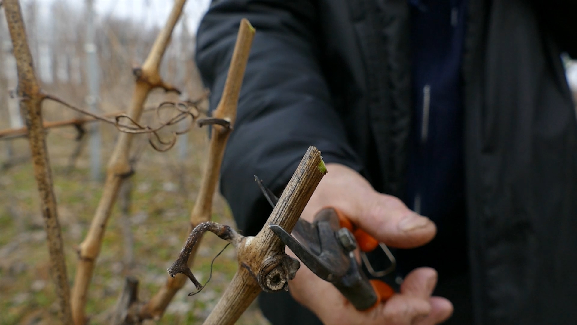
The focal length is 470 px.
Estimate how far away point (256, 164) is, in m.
0.441
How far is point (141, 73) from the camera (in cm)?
36.0
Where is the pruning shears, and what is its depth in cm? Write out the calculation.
Location: (337, 254)
Edge pixels: (255, 178), (390, 296)
Size in the image = sqrt((390 - 255)^2 + (296 - 178)^2) = 179 px
Physical size ≈ 12.6 cm
Distance from the camera = focal length * physical size / size in the image = 470 * 12.6 / 179 = 33.1 cm
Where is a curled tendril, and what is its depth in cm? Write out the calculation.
Location: (151, 131)
Edge pixels: (44, 97), (194, 123)
Size in the image = sqrt((194 - 44)^2 + (123 - 97)^2) = 152 px
Physical size ≈ 10.8 cm
Distance from the camera = focal length * physical size / size in the image = 470 * 10.8 / 152 = 33.4 cm
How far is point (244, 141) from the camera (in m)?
0.463
